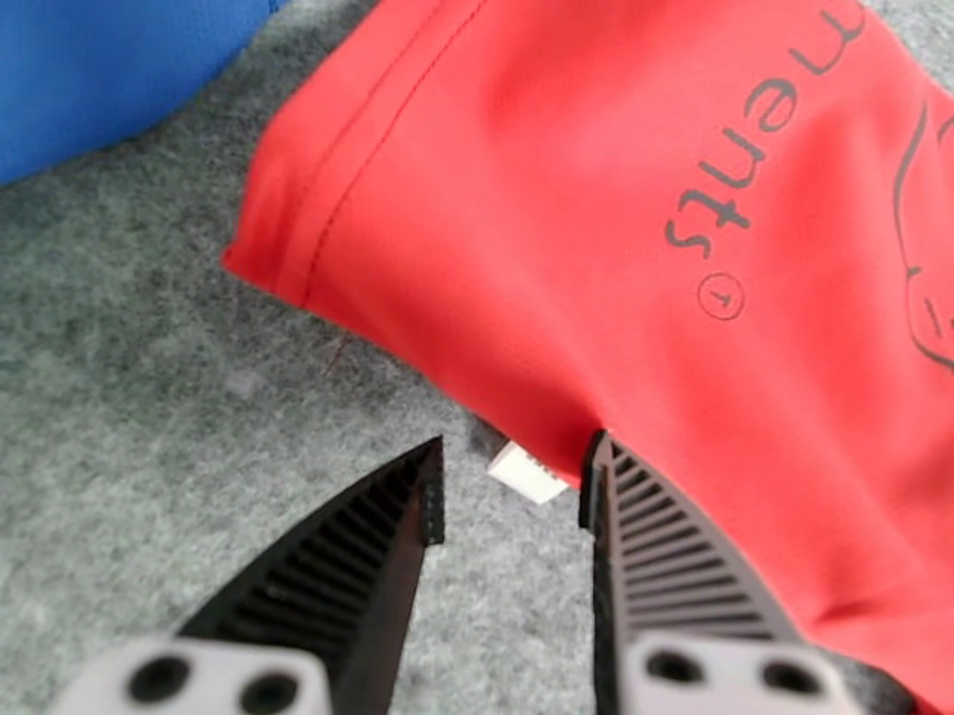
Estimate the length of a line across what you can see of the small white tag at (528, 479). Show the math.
Physical span ≈ 1.6 cm
Opposite edges: (498, 455), (551, 498)
Apparent span = √((551 - 498)² + (498 - 455)²) = 68 px
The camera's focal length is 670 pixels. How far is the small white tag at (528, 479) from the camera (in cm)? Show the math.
Depth = focal length × physical span / apparent span = 670 × 1.6 / 68 = 15.8 cm
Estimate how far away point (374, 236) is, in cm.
12.9
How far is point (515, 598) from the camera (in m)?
0.148
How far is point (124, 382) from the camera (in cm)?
13.8
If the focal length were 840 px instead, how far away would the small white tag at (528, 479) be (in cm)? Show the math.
Depth = focal length × physical span / apparent span = 840 × 1.6 / 68 = 19.8 cm
